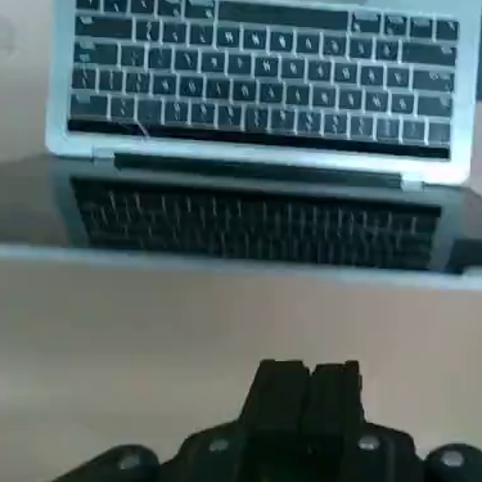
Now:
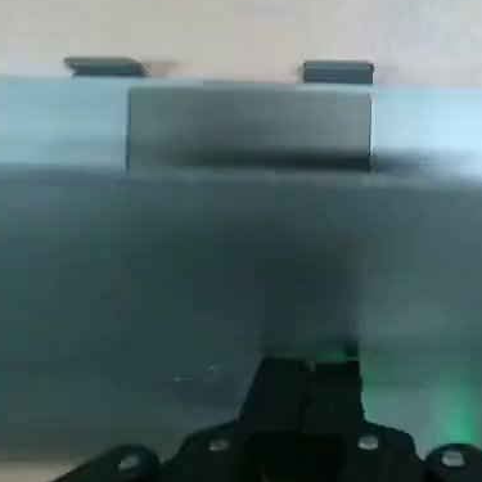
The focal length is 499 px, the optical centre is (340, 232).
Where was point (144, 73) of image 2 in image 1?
out of view
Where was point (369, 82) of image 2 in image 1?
out of view
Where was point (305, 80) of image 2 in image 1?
out of view
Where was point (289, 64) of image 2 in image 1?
out of view
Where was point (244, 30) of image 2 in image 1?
out of view
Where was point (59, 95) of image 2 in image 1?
out of view
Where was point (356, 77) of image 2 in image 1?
out of view
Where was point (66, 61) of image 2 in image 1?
out of view
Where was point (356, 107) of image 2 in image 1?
out of view
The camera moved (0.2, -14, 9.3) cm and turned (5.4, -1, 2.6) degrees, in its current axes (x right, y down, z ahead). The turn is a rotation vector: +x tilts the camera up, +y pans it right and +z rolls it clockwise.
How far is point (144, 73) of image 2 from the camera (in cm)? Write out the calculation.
Same point in image 1: out of view, so can't triangulate
Estimated depth ≈ 29.9 cm
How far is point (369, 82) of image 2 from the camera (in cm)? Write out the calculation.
Same point in image 1: out of view, so can't triangulate
Estimated depth ≈ 29.2 cm
